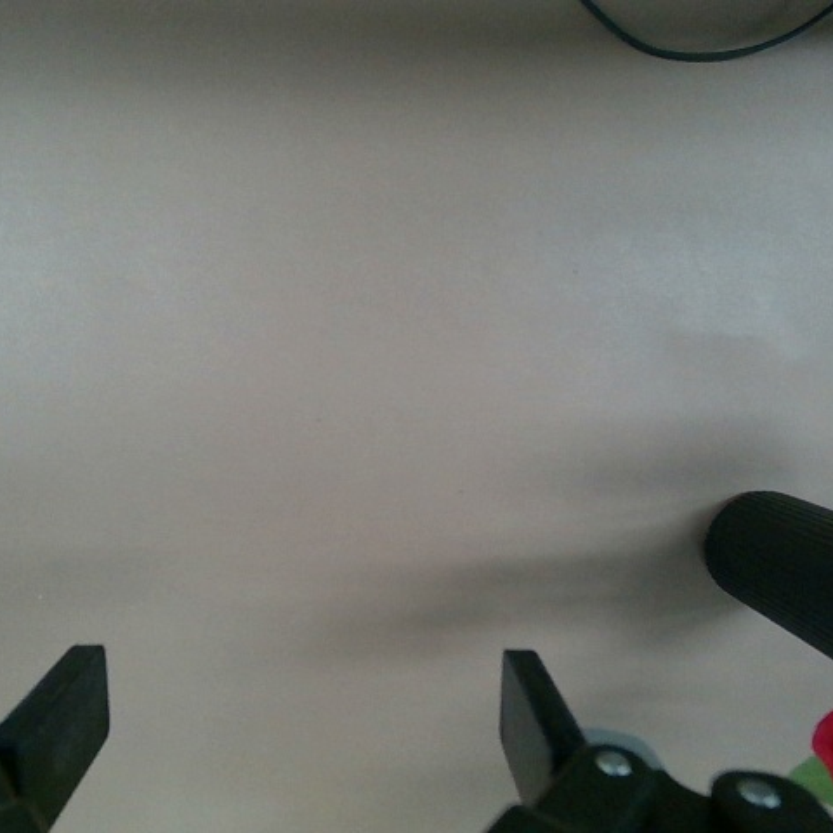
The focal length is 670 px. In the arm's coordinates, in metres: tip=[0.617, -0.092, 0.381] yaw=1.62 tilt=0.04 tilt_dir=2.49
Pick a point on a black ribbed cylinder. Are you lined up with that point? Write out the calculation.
Black ribbed cylinder: at (799, 563)
Going straight down, the gripper lands at: (325, 453)
Offset right in the picture ~ 0.317 m
Offset up in the picture ~ -0.065 m
Picture right, in the arm's axes = (cos(yaw), sin(yaw)) = (cos(1.62), sin(1.62)) = (-0.049, 0.999)
Picture up, in the arm's axes = (-sin(yaw), cos(yaw)) = (-0.999, -0.049)
Move = offset right * picture right + offset up * picture up = 0.317 * (-0.049, 0.999) + (-0.065) * (-0.999, -0.049) = (0.049, 0.320) m
New position = tip + move = (0.617, -0.092) + (0.049, 0.320) = (0.666, 0.228) m
Distance to move = sqrt(0.049**2 + 0.320**2) = 0.324 m
Lined up (within 0.02 m)? 0.324 >= 0.02, so no
